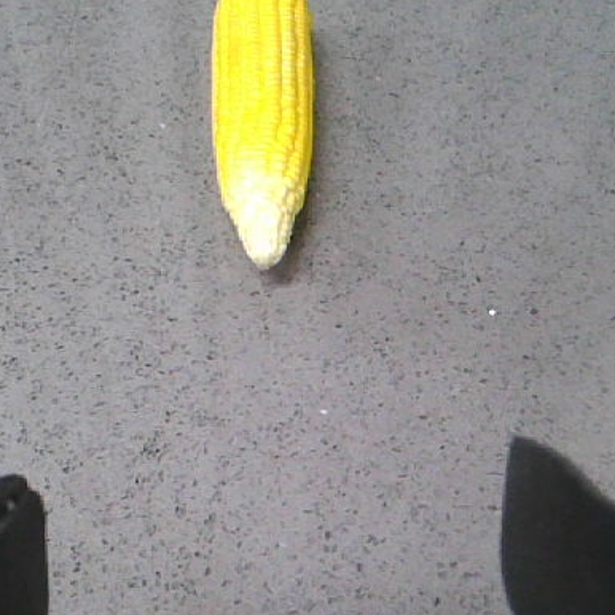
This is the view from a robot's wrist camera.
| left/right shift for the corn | left: 5 mm |
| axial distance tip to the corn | 271 mm |
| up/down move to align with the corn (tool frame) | up: 43 mm |
